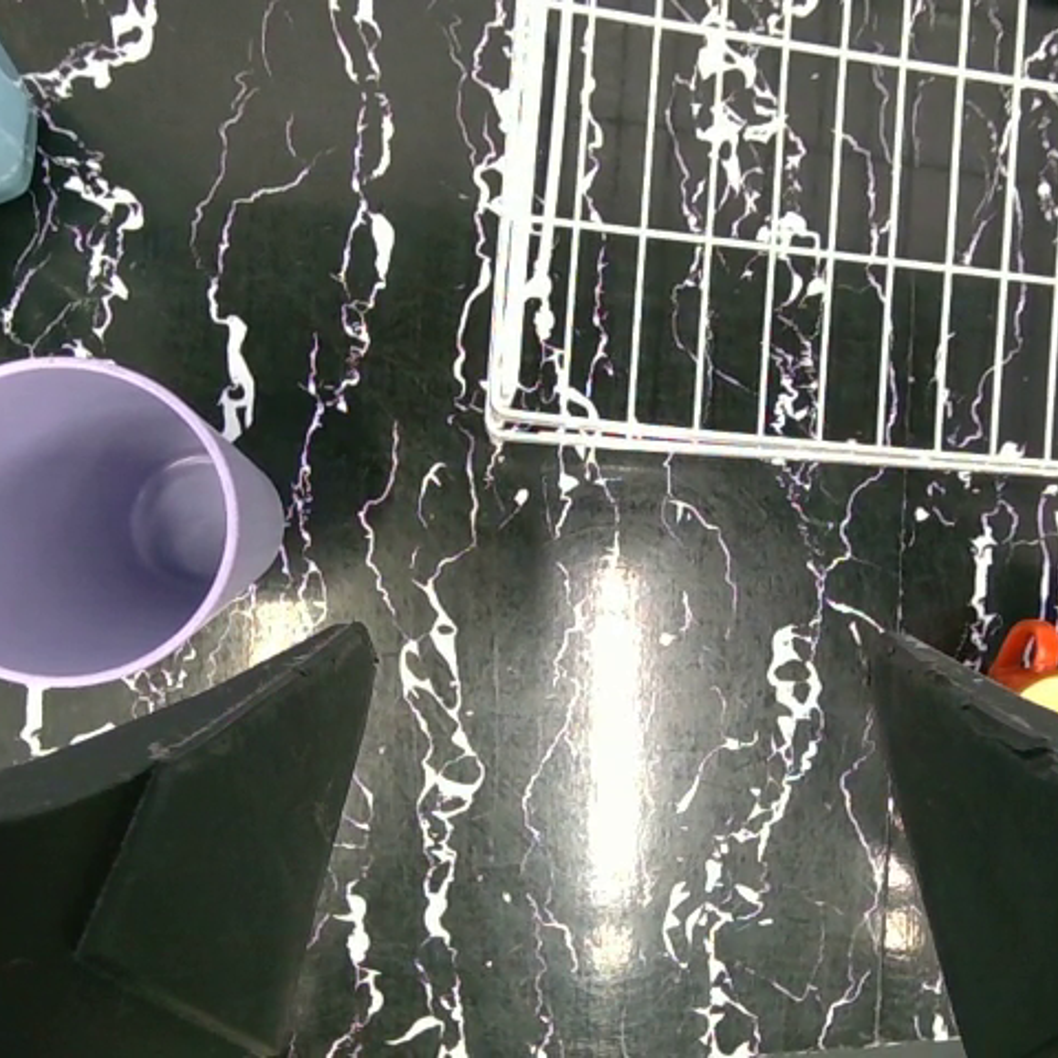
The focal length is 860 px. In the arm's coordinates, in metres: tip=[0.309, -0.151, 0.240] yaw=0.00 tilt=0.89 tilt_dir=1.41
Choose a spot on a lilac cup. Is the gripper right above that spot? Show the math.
Lilac cup: at (95, 519)
Spot straight below the gripper: (527, 583)
Offset right in the image ≈ -0.163 m
Offset up in the image ≈ 0.025 m
Image right, in the arm's axes = (cos(yaw), sin(yaw)) = (cos(0.00), sin(0.00)) = (1.000, 0.000)
Image up, in the arm's axes = (-sin(yaw), cos(yaw)) = (0.000, 1.000)
Move = offset right · image right + offset up · image up = -0.163 · (1.000, 0.000) + 0.025 · (0.000, 1.000) = (-0.163, 0.025) m
New position = tip + move = (0.309, -0.151) + (-0.163, 0.025) = (0.146, -0.126) m
Length of the move = √((-0.163)² + 0.025²) = 0.165 m
Lined up (within 0.02 m)? 0.165 ≥ 0.02, so no
